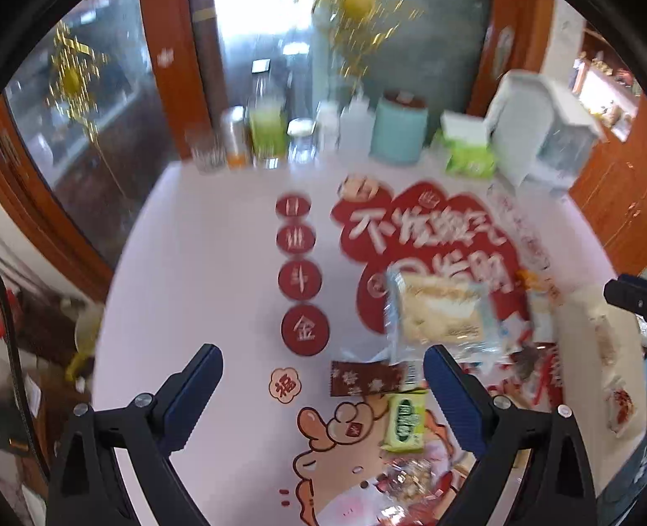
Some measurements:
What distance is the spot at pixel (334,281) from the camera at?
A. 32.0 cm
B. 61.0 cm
A.
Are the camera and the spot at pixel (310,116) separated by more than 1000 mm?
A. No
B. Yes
A.
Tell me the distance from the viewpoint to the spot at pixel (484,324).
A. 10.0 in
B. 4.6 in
A.
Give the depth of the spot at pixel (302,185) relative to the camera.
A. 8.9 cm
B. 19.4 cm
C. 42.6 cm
C.
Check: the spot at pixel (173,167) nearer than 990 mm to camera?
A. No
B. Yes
B.
